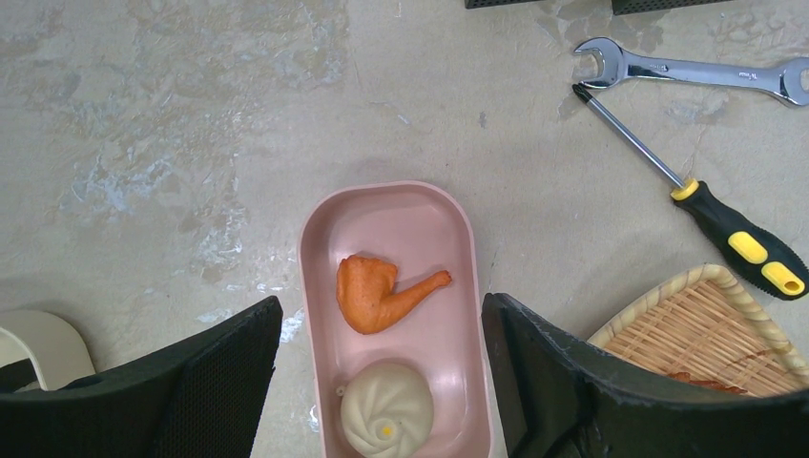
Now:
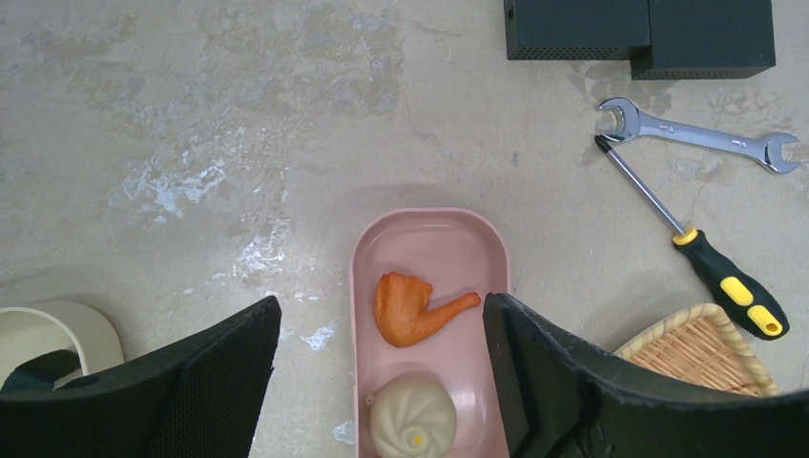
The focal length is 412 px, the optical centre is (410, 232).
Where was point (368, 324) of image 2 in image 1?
[333, 312]
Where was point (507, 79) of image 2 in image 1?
[466, 31]
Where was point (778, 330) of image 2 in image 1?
[800, 288]
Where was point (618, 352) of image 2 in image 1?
[609, 327]
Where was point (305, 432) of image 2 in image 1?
[281, 426]
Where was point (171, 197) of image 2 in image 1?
[121, 196]
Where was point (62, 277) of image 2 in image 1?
[24, 286]
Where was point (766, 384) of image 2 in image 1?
[785, 350]
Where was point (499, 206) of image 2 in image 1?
[468, 174]
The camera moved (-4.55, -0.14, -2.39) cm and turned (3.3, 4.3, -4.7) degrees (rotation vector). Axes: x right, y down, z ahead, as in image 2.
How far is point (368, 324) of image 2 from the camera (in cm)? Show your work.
Same point in image 1: (333, 312)
Lens distortion: small
Corrected for the turn = (333, 312) rotated by (-3.3, -4.3, 4.7) degrees = (292, 330)
Shift in x = 292 - 368 = -76 px
Pixels from centre = 292 - 410 = -118 px
Depth = (focal length · move right - pixels from centre · move ahead) / shift = (412 · (-4.55) - (-118) · (-2.39)) / (-76) = (-1874.6 - 282.02) / (-76) = -2156.62 / (-76) = 28.4 cm
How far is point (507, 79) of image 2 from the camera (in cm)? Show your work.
Same point in image 1: (466, 31)
Lens distortion: small
Corrected for the turn = (466, 31) rotated by (-3.3, -4.3, 4.7) degrees = (449, 65)
Shift in x = 449 - 507 = -58 px
Pixels from centre = 449 - 410 = 39 px
Depth = (focal length · move right - pixels from centre · move ahead) / shift = (412 · (-4.55) - 39 · (-2.39)) / (-58) = (-1874.6 - (-93.21)) / (-58) = -1781.39 / (-58) = 30.7 cm
